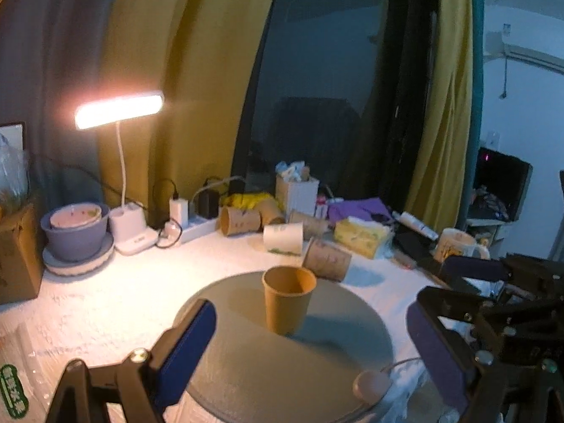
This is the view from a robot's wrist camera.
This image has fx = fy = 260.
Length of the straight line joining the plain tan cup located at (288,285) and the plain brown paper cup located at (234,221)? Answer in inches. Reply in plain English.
The distance of the plain tan cup located at (288,285) from the plain brown paper cup located at (234,221) is about 10.8 inches.
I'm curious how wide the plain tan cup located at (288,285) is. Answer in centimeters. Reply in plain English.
Edge to edge, the plain tan cup located at (288,285) spans 5.6 centimeters.
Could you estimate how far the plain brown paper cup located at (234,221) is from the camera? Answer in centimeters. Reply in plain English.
The plain brown paper cup located at (234,221) sits 56.7 centimeters from the camera.
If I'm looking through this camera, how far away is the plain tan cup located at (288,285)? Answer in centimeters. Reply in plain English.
Looking through the camera, the plain tan cup located at (288,285) is about 35.5 centimeters away.
